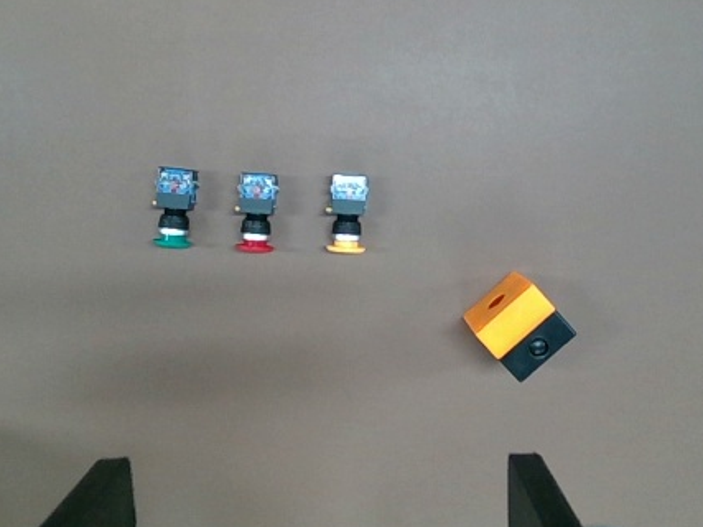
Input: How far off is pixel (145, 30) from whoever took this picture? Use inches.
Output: 24.4 inches
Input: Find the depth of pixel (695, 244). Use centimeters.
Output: 65.1 centimeters
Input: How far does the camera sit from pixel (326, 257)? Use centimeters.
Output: 65.7 centimeters
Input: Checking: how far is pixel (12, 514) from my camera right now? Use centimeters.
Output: 70.6 centimeters
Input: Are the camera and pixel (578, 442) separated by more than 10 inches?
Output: yes
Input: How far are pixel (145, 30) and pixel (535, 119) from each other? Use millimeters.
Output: 398 millimeters
